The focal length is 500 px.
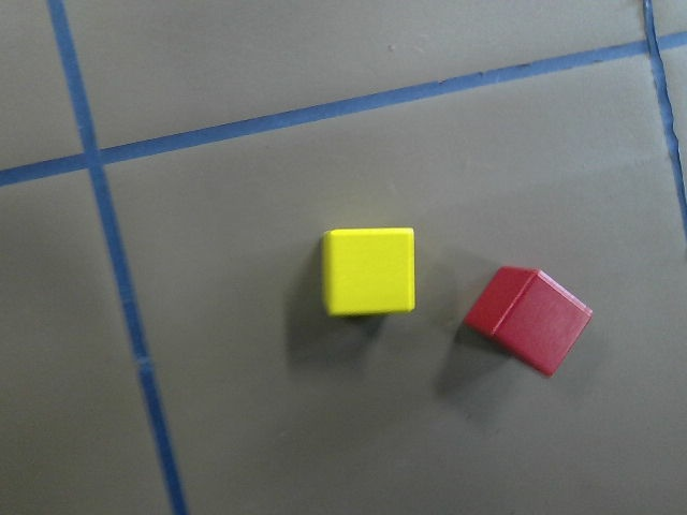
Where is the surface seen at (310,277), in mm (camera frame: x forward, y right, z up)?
(337, -22, -11)

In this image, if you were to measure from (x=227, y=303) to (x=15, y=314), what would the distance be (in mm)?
131

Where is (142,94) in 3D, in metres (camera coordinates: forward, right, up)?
(0.322, -0.130, 0.107)

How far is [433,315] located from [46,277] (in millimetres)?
254

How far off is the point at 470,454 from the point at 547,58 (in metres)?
0.287

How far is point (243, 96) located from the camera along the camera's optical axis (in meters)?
0.330

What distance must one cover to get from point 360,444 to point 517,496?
12.3 cm

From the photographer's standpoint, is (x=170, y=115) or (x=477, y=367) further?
(x=477, y=367)

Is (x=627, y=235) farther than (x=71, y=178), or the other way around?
(x=627, y=235)

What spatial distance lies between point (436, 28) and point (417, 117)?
0.063m

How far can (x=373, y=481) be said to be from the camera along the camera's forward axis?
0.345 meters

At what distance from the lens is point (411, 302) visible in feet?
0.970

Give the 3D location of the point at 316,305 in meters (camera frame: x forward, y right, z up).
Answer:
(0.338, -0.019, -0.030)

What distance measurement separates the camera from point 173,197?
1.066 ft

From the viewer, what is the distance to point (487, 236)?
35.2 centimetres

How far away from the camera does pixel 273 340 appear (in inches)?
13.18

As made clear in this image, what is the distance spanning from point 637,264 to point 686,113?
12.0 centimetres

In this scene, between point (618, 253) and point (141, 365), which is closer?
point (141, 365)

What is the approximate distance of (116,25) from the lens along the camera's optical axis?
0.319 meters

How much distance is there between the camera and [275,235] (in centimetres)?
33.4

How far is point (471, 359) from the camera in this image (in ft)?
1.156
